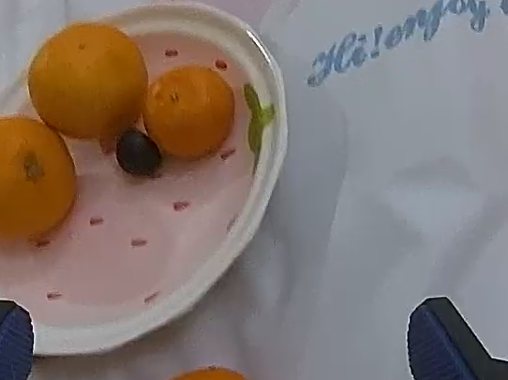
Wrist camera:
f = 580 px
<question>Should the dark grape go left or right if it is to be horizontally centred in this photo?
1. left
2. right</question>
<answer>2</answer>
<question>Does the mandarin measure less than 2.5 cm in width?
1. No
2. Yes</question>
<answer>1</answer>
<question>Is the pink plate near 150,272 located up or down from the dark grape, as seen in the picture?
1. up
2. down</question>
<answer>2</answer>
